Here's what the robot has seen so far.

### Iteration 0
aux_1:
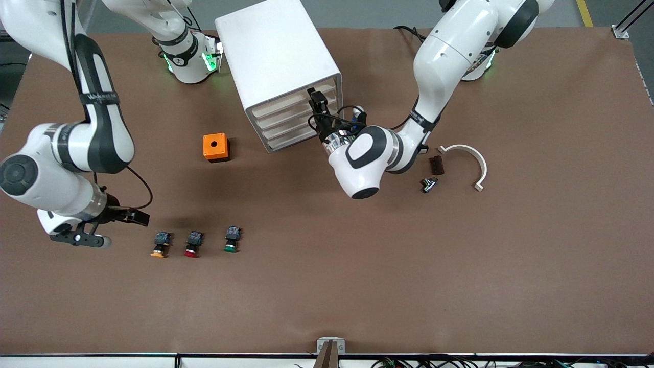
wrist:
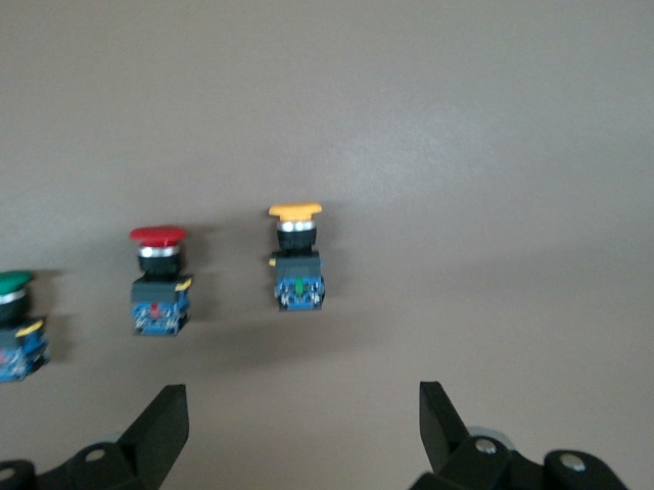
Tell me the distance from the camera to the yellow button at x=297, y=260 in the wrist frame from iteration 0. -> 29.0 centimeters
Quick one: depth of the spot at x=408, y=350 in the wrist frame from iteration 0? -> 33.0 centimeters

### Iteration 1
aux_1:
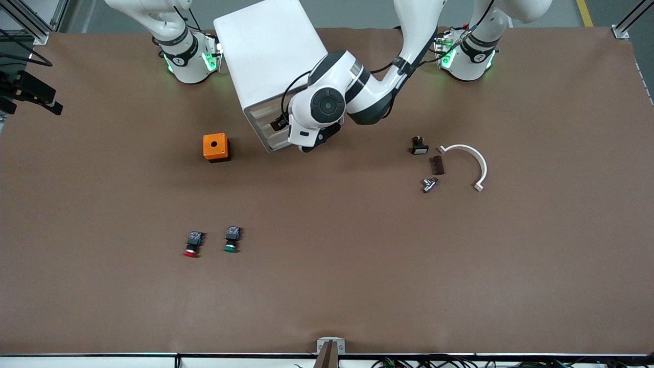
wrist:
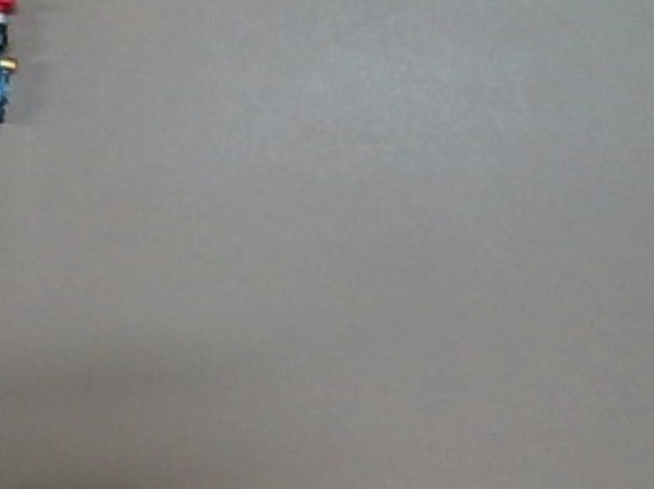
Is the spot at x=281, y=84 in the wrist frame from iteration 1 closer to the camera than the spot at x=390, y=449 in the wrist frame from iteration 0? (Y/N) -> N
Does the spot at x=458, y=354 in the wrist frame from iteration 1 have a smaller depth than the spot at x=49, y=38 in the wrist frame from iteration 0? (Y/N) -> N
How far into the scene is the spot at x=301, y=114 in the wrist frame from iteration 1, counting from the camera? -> 63.6 centimeters
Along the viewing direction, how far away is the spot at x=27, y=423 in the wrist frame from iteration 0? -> 32.6 centimeters
